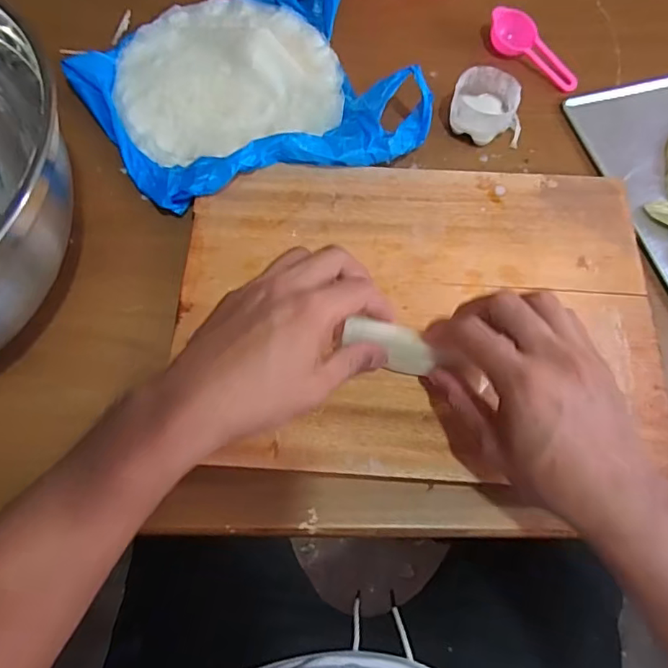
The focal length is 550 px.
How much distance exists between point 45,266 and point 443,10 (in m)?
0.480

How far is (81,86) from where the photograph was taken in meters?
0.484

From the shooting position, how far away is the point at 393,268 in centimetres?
42.9

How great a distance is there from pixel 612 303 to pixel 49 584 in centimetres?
41.3

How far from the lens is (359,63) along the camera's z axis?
1.763 feet

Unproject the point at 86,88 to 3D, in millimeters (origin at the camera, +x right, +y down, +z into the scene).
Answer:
(-227, -225, 486)

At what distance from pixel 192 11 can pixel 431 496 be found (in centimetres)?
52.1

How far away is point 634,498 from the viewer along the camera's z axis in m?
0.293

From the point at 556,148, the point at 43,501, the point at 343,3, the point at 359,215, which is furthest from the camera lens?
the point at 343,3

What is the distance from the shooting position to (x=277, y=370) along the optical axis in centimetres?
30.7

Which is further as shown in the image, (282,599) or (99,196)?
(282,599)

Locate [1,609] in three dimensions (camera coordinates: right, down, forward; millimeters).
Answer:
(-167, 138, 282)

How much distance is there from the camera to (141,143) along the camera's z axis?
47.8 centimetres

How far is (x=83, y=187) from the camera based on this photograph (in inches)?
18.29

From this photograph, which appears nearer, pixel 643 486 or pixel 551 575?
pixel 643 486

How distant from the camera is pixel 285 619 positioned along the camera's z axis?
53.8 centimetres

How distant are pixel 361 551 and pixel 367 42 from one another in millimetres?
886

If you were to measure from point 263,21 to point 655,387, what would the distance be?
484 millimetres

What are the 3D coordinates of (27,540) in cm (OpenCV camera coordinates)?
(-15.7, 10.4, 28.4)

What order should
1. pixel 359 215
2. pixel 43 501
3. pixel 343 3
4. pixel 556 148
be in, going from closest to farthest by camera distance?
1. pixel 43 501
2. pixel 359 215
3. pixel 556 148
4. pixel 343 3

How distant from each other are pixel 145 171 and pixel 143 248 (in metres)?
0.070

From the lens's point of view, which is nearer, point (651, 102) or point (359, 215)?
point (359, 215)

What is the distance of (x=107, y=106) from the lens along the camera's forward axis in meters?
0.489
